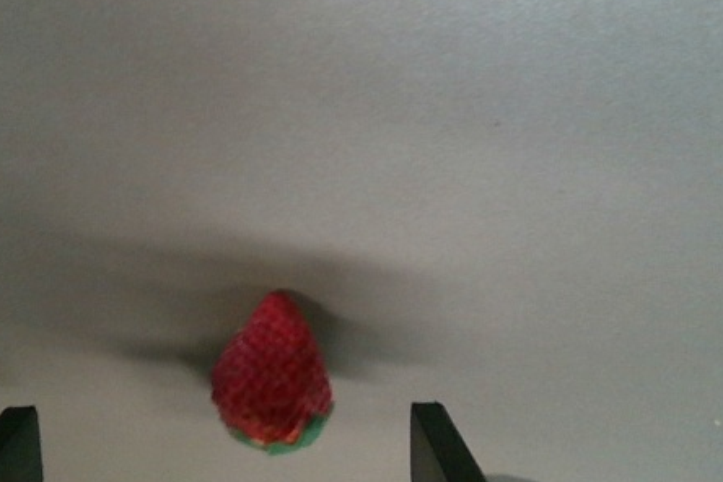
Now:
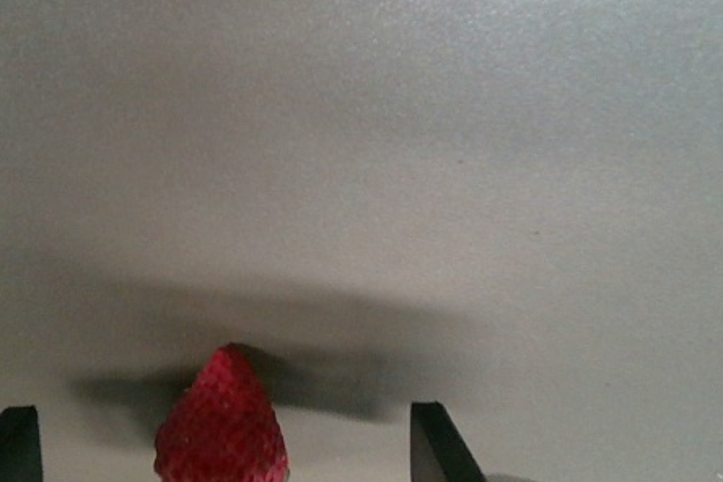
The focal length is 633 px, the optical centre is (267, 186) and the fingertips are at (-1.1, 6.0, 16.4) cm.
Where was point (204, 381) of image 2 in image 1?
[257, 321]
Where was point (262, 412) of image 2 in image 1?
[312, 349]
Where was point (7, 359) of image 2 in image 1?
[54, 319]
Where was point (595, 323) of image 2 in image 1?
[595, 294]
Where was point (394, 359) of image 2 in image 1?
[405, 325]
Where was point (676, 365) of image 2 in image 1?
[671, 336]
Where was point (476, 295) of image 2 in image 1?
[484, 265]
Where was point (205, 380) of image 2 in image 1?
[259, 320]
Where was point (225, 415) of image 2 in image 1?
[279, 349]
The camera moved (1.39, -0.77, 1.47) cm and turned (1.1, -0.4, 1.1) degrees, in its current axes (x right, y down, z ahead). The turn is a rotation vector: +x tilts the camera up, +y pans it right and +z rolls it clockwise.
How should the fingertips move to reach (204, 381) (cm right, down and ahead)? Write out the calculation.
Same point in image 1: (257, 321)
Lens distortion: small
With the camera's turn undone = (257, 321) rotated by (-1.1, 0.4, -1.1) degrees = (264, 334)
Disparity in x = 264 − 204 = 60 px
Pixels from centre = 264 − 267 = -3 px
Depth = (focal length × move right − pixels from centre × move ahead) / disparity = (633 × 1.39 − (-3) × 1.47) / 60 = (879.87 − (-4.41)) / 60 = 884.28 / 60 = 14.7 cm
Right of the camera = (x − centre x) × depth / focal length = (204 − 267) × 14.7 / 633 = -1.5 cm
Down from the camera = (y − centre y) × depth / focal length = (381 − 186) × 14.7 / 633 = 4.5 cm
Offset = (right, down, depth) − fingertips = (-1.5, 4.5, 14.7) − (-1.1, 6.0, 16.4) = (-0.4, -1.5, -1.7) cm
Between the fingers? maybe
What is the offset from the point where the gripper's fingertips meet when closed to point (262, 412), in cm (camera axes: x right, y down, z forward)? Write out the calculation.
Same point in image 1: (312, 349)
Lens distortion: small
With the camera's turn undone = (312, 349) rotated by (-1.1, 0.4, -1.1) degrees = (320, 361)
Disparity in x = 320 − 262 = 58 px
Pixels from centre = 320 − 267 = 53 px
Depth = (focal length × move right − pixels from centre × move ahead) / disparity = (633 × 1.39 − 53 × 1.47) / 58 = (879.87 − 77.91) / 58 = 801.96 / 58 = 13.8 cm
Right of the camera = (x − centre x) × depth / focal length = (262 − 267) × 13.8 / 633 = -0.1 cm
Down from the camera = (y − centre y) × depth / focal length = (412 − 186) × 13.8 / 633 = 4.9 cm
Offset = (right, down, depth) − fingertips = (-0.1, 4.9, 13.8) − (-1.1, 6.0, 16.4) = (1.0, -1.1, -2.6) cm
Between the fingers? maybe
